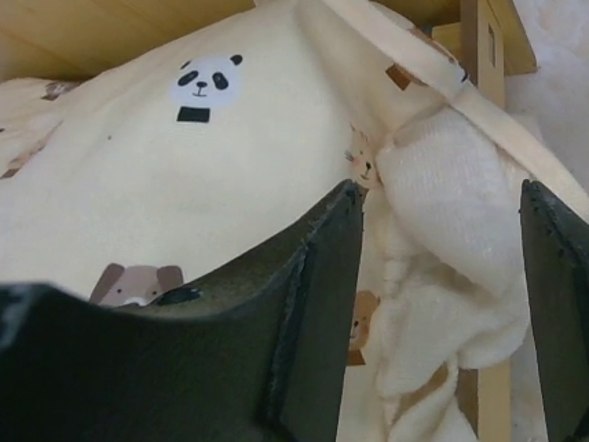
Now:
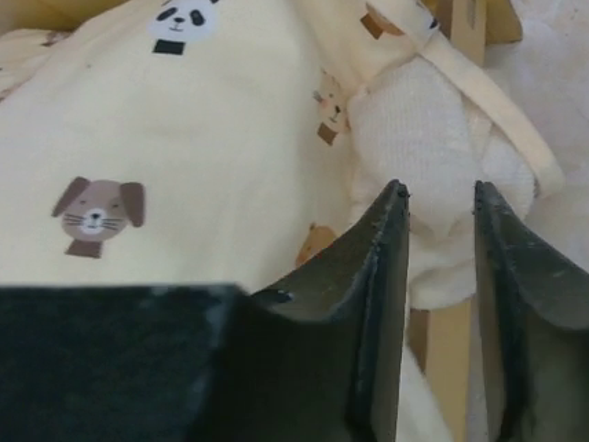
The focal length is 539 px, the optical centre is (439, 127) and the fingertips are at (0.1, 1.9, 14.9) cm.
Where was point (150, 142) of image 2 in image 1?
[184, 220]
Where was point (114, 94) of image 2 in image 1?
[141, 168]
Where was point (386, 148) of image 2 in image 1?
[424, 205]
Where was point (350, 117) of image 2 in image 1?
[381, 172]
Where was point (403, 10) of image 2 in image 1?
[434, 67]
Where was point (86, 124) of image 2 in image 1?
[114, 203]
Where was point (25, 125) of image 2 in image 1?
[49, 206]
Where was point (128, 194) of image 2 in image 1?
[166, 279]
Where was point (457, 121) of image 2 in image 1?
[495, 175]
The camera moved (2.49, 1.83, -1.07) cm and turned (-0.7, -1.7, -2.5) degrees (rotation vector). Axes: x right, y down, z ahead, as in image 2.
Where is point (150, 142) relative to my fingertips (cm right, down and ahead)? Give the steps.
Match in image 1: (184, 220)
Lens distortion: small
Without the rotation = (184, 220) rotated by (0.7, 1.7, 2.5) degrees = (200, 201)
Parallax in y = 201 − 142 = 59 px
Pixels from centre = 201 − 127 = 74 px
Depth = (focal length × move down − pixels from centre × move ahead) / parallax = (539 × 1.83 − 74 × (-1.07)) / 59 = (986.37 − (-79.18)) / 59 = 1065.55 / 59 = 18.1 cm
Right of the camera = (x − centre x) × depth / focal length = (150 − 439) × 18.1 / 539 = -9.7 cm
Down from the camera = (y − centre y) × depth / focal length = (142 − 127) × 18.1 / 539 = 0.5 cm
Offset = (right, down, depth) − fingertips = (-9.7, 0.5, 18.1) − (0.1, 1.9, 14.9) = (-9.8, -1.4, 3.2) cm
Is that point where the fingertips would close? no
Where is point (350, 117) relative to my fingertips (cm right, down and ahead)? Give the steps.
Match in image 1: (381, 172)
Lens distortion: small
Without the rotation = (381, 172) rotated by (0.7, 1.7, 2.5) degrees = (395, 163)
Parallax in y = 163 − 117 = 46 px
Pixels from centre = 163 − 127 = 36 px
Depth = (focal length × move down − pixels from centre × move ahead) / parallax = (539 × 1.83 − 36 × (-1.07)) / 46 = (986.37 − (-38.52)) / 46 = 1024.89 / 46 = 22.3 cm
Right of the camera = (x − centre x) × depth / focal length = (350 − 439) × 22.3 / 539 = -3.7 cm
Down from the camera = (y − centre y) × depth / focal length = (117 − 127) × 22.3 / 539 = -0.4 cm
Offset = (right, down, depth) − fingertips = (-3.7, -0.4, 22.3) − (0.1, 1.9, 14.9) = (-3.8, -2.3, 7.4) cm
Is that point where the fingertips would close? no
